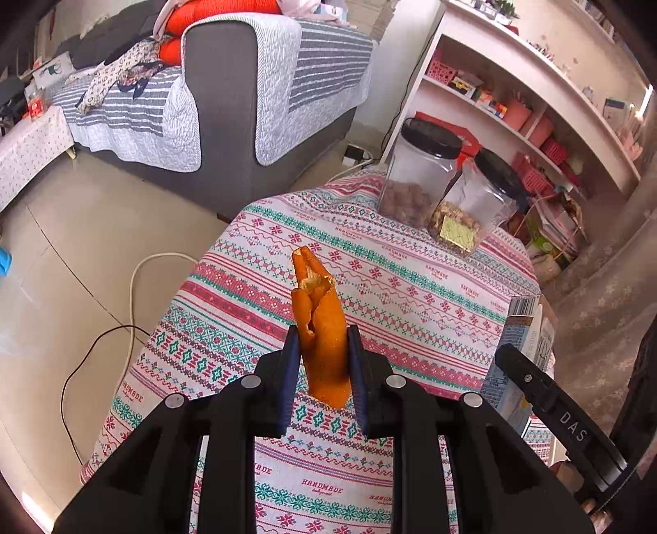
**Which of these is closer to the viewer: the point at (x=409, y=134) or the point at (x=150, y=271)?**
point at (x=409, y=134)

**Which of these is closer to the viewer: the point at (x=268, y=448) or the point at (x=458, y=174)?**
point at (x=268, y=448)

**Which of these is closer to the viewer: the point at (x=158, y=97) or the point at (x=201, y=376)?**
point at (x=201, y=376)

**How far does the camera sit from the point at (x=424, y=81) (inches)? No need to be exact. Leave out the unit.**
32

